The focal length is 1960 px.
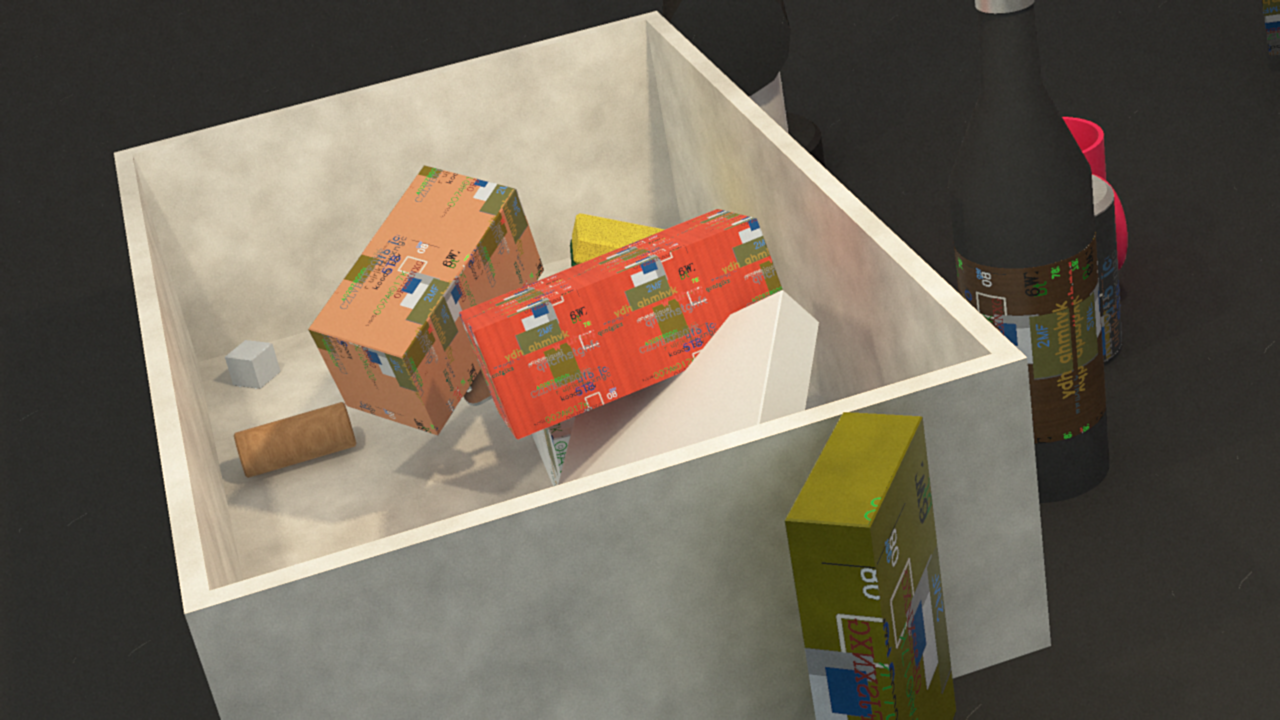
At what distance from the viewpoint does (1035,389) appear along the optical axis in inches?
42.27

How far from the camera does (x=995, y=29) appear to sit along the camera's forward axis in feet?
3.282

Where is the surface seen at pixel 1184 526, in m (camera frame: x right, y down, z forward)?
(0.296, 0.091, 1.069)

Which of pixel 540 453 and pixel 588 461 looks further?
pixel 540 453

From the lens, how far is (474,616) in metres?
0.893

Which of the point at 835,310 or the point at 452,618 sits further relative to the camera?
the point at 835,310

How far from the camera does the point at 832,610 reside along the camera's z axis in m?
0.848

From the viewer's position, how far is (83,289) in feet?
5.233

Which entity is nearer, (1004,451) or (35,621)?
(1004,451)

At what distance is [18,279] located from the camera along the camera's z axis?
1635 millimetres

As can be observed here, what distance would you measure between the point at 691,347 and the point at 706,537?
162mm

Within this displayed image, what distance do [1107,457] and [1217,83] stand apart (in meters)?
0.565

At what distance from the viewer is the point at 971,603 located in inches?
38.30

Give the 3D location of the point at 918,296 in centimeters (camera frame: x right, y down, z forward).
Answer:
(14.3, -3.3, 100.7)

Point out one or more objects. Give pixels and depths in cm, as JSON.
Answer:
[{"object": "box", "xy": [421, 296], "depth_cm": 114.3}, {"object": "cube", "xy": [252, 364], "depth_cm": 137.4}]

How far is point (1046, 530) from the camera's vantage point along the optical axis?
1.087 metres

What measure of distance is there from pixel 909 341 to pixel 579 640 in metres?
0.256
